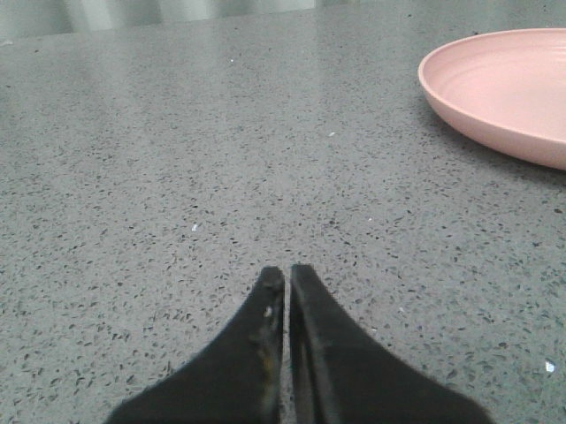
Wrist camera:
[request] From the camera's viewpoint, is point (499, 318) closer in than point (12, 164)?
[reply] Yes.
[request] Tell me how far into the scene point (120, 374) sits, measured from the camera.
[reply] 154mm.
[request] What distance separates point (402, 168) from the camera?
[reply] 250mm.
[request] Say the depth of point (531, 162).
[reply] 242mm.
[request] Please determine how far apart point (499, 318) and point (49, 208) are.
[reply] 228mm.
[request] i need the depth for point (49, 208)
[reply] 245mm.
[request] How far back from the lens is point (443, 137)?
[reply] 274mm.
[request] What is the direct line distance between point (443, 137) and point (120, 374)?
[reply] 221mm.
